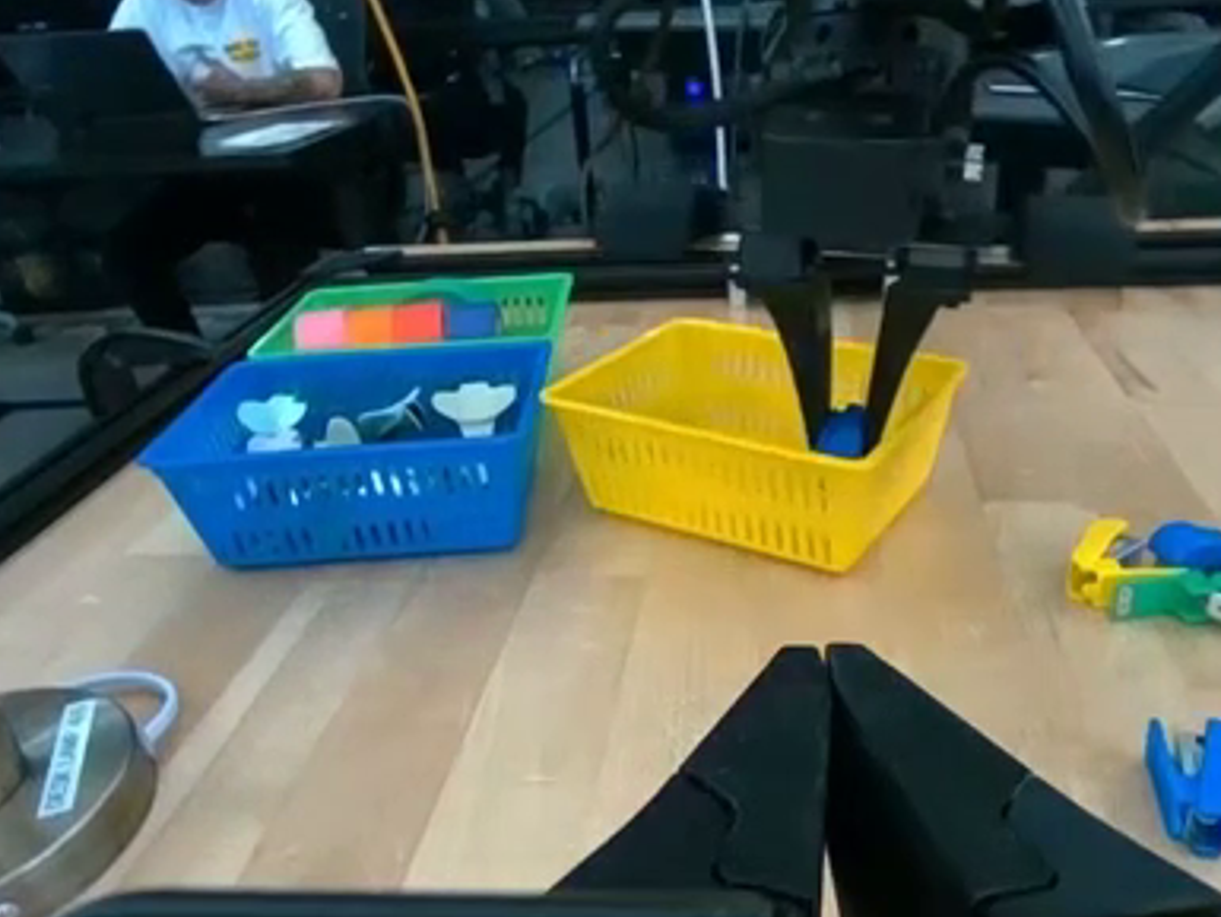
The span of the blue basket at (417, 496) from edge to edge is 14.6 cm.
The camera sees the yellow basket at (692, 436) at a depth of 39.9 cm.
From the viewpoint of this photo, the blue basket at (417, 496) is 40.9 cm away.
The z-distance from the camera to the green basket at (531, 296) is 58.6 cm.
